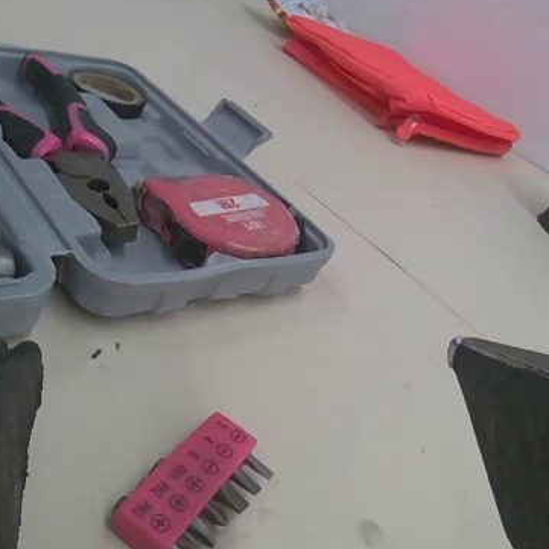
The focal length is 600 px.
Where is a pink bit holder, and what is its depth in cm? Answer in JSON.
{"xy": [186, 490], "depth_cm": 14.9}
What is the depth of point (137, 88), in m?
0.348
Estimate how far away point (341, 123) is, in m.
0.502
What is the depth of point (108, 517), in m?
0.143
